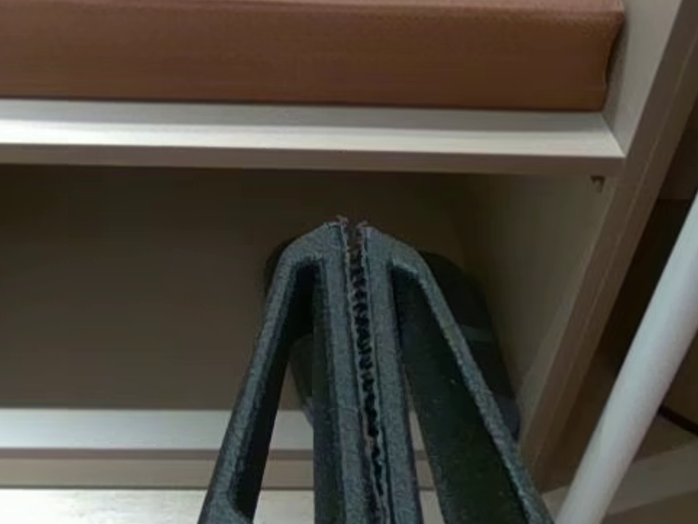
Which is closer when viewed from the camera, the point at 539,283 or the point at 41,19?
the point at 41,19

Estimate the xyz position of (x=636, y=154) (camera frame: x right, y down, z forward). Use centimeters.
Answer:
(20.8, -7.8, 71.3)

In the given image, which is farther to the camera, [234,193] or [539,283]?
[234,193]

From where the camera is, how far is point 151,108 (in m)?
0.695

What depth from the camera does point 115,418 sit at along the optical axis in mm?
915

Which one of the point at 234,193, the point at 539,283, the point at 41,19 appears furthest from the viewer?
the point at 234,193

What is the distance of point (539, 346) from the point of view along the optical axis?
0.889 m

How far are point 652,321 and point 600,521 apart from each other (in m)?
0.316

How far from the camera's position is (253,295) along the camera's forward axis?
1.059m

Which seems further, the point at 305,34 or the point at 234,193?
the point at 234,193

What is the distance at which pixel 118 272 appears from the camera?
106.5cm

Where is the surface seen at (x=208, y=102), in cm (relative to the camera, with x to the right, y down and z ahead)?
(-10.9, -12.0, 70.8)

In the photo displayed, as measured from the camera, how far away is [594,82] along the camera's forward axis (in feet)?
2.419

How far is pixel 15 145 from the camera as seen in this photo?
0.652 m

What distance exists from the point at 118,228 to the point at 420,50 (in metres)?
0.542

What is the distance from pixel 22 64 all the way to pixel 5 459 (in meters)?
0.412

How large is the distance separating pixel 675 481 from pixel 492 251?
1.009 ft

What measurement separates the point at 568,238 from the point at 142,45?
0.390 m

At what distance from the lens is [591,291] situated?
0.799 m

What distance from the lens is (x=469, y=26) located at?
27.32 inches

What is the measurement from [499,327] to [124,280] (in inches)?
16.61

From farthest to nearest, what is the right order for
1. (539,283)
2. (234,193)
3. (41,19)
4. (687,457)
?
(234,193) > (687,457) > (539,283) > (41,19)

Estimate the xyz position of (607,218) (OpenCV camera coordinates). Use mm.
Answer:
(198, -32, 749)
